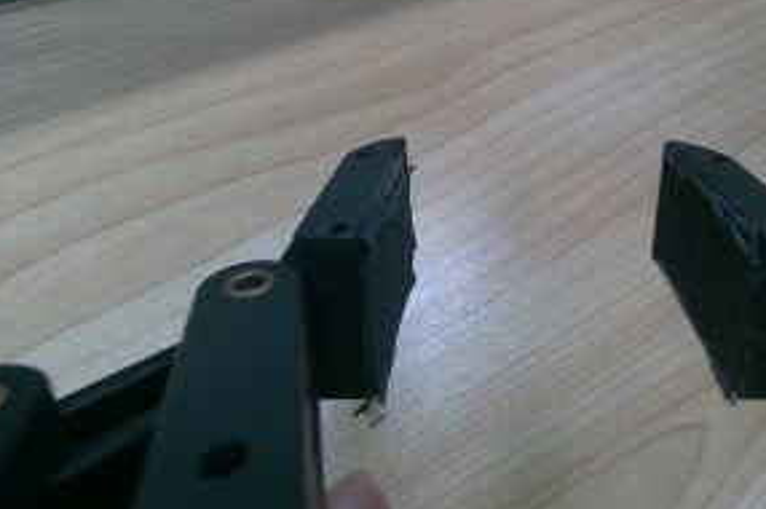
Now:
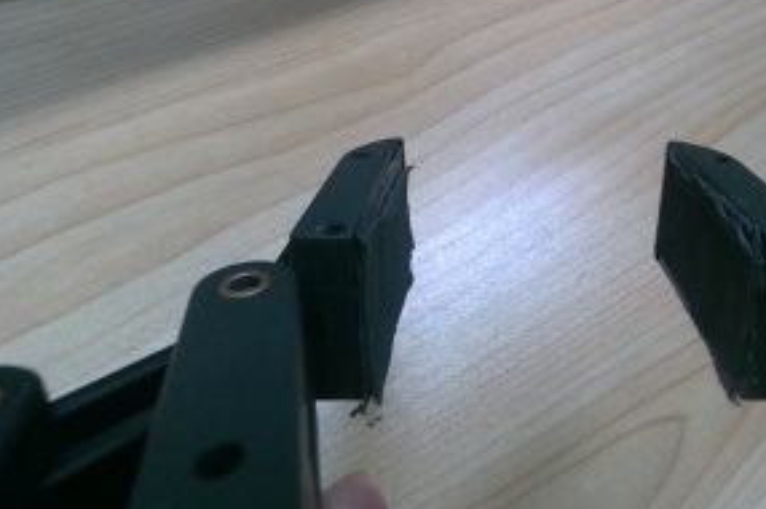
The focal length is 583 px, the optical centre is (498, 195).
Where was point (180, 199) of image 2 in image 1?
[217, 201]
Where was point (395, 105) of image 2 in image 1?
[424, 114]
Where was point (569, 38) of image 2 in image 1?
[591, 53]
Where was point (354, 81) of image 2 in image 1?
[384, 90]
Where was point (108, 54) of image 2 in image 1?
[145, 58]
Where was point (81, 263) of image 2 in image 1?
[121, 262]
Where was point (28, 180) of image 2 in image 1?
[69, 180]
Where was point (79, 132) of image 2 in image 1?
[118, 133]
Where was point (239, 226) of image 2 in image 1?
[274, 229]
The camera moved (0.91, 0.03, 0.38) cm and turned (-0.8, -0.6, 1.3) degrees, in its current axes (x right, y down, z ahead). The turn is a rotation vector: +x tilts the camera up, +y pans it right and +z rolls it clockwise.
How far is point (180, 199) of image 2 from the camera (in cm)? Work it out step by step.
Match in image 1: (217, 201)
Lens distortion: small
Corrected for the turn = (217, 201) rotated by (0.8, 0.6, -1.3) degrees = (225, 199)
Parallax in x = 225 - 180 = 45 px
Pixels from centre = 225 - 498 = -273 px
Depth = (focal length × move right - pixels from centre × move ahead) / parallax = (583 × 0.91 - (-273) × 0.38) / 45 = (530.53 - (-103.74)) / 45 = 634.27 / 45 = 14.1 cm
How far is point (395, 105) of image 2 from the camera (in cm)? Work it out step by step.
Match in image 1: (424, 114)
Lens distortion: small
Corrected for the turn = (424, 114) rotated by (0.8, 0.6, -1.3) degrees = (428, 107)
Parallax in x = 428 - 395 = 33 px
Pixels from centre = 428 - 498 = -70 px
Depth = (focal length × move right - pixels from centre × move ahead) / parallax = (583 × 0.91 - (-70) × 0.38) / 33 = (530.53 - (-26.6)) / 33 = 557.13 / 33 = 16.9 cm
